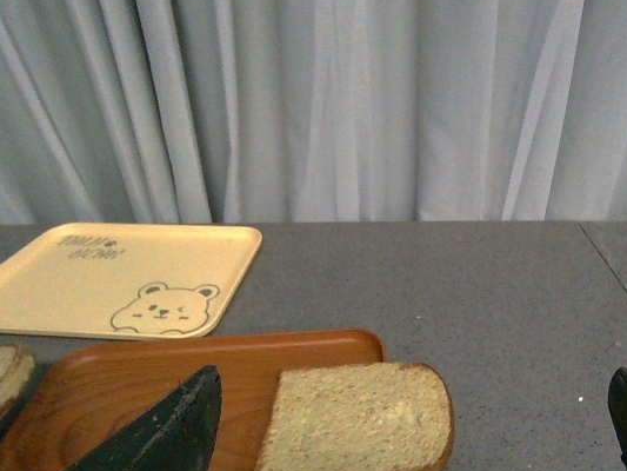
forward gap from the jaw tips along the gripper's pointing direction to the brown wooden tray at [100, 386] (cm): 23.5
gripper-frame in-plane end effector move to the brown wooden tray at [100, 386] (cm; positive means right and down): [-25.8, 22.7]
